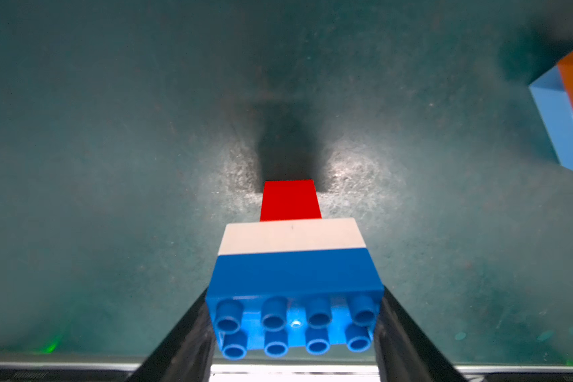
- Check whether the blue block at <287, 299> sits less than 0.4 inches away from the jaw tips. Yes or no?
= no
